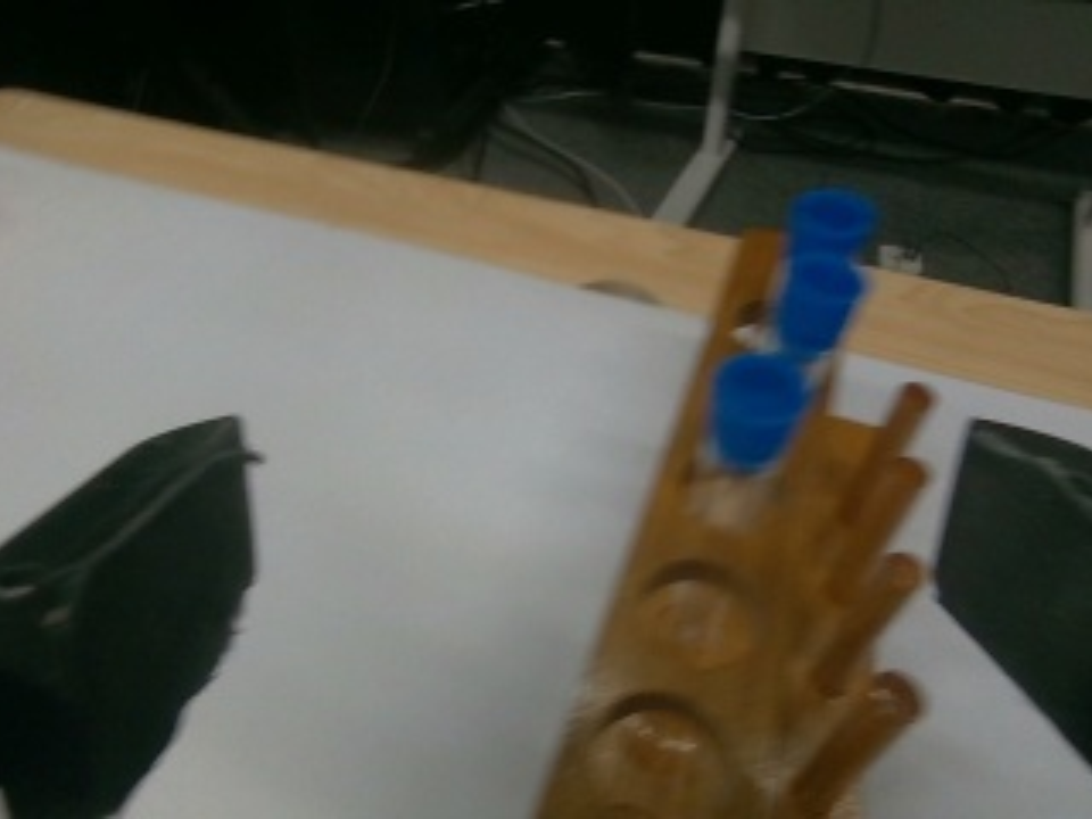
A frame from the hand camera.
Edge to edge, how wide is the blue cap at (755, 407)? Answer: about 1.5 cm
